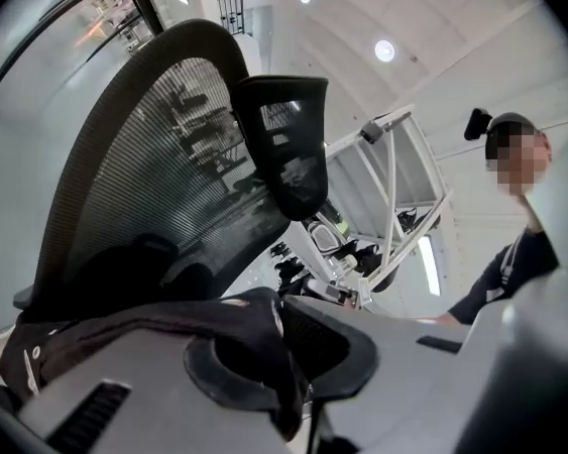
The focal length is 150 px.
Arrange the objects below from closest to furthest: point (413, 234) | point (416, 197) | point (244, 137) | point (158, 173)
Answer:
point (158, 173)
point (244, 137)
point (413, 234)
point (416, 197)

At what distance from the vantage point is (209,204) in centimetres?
24.9

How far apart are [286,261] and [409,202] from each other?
1147 millimetres

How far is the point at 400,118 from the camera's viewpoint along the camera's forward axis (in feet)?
1.904

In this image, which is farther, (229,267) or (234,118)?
(229,267)

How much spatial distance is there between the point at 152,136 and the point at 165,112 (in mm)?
32

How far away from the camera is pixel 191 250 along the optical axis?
268 mm

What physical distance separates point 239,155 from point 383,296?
6.261 metres

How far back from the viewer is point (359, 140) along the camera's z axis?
22.57 inches

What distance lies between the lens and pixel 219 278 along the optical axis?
393 millimetres

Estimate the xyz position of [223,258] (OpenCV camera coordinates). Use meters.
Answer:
(-0.151, 0.081, 0.363)

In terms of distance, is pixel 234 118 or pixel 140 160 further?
pixel 234 118

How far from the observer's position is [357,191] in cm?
82.2

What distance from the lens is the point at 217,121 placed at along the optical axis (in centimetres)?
17.3

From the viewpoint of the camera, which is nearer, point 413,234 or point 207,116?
point 207,116

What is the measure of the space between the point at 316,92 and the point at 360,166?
23.08 inches

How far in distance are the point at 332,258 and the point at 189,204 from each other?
2.409ft

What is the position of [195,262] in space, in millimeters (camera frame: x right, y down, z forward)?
(-189, 78, 293)

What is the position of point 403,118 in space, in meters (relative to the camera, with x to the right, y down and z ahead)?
(0.643, -0.569, 0.588)

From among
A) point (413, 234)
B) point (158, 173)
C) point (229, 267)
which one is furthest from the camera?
point (413, 234)

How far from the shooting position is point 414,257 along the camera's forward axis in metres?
2.535

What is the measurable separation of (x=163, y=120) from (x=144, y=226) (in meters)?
0.147

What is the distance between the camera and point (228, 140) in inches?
8.11
